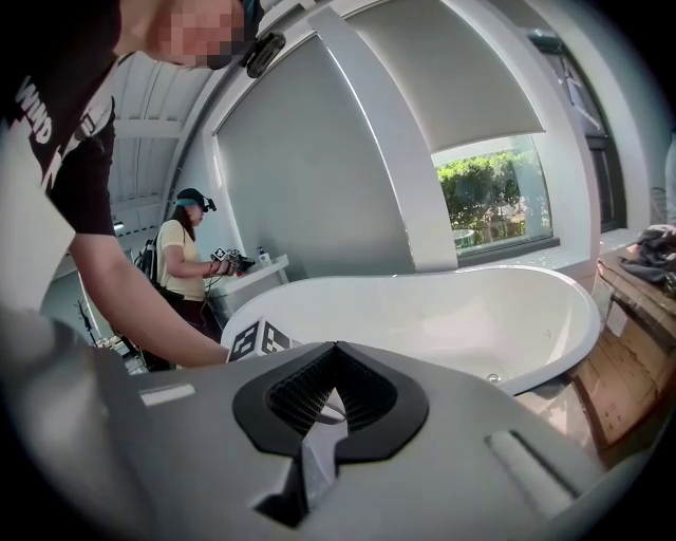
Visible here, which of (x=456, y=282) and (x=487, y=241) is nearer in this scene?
(x=456, y=282)

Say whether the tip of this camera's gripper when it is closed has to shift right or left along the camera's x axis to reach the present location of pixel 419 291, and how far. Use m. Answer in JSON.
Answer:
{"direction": "right", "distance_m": 0.385}

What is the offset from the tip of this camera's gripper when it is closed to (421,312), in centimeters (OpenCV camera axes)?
(40.9, 17.4, 60.6)

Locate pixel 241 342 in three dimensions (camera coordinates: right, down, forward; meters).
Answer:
(-0.126, 0.099, 0.175)

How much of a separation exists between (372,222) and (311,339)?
2.524 ft

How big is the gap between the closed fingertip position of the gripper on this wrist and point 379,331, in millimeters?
817

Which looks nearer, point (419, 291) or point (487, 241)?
point (419, 291)

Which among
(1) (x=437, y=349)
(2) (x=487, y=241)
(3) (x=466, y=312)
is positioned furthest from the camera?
(2) (x=487, y=241)

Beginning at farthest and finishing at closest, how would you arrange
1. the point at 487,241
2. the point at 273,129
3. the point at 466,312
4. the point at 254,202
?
the point at 254,202
the point at 273,129
the point at 487,241
the point at 466,312

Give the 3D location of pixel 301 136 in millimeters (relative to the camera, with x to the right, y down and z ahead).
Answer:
(-262, -891, 913)

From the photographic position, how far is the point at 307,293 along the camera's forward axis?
87.8 cm

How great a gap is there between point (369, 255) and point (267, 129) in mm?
1290

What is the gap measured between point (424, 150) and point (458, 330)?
83.5cm

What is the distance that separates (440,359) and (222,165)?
2468 millimetres

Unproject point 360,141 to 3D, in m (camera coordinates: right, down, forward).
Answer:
(0.123, -0.725, 0.787)

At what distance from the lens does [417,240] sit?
69.5 cm

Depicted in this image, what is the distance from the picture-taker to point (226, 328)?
492mm

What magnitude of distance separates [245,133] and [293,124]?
602 millimetres

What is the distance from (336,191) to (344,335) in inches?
34.18

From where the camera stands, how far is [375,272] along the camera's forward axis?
3.283 feet

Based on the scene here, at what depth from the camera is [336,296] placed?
2.866 feet

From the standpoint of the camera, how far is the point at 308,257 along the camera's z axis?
1.192 metres

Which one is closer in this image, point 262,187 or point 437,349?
point 437,349

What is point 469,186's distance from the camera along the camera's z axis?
752mm

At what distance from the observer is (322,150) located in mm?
893

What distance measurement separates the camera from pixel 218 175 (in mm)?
1348

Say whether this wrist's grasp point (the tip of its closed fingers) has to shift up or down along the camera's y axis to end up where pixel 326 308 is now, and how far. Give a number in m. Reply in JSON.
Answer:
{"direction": "down", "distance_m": 0.185}
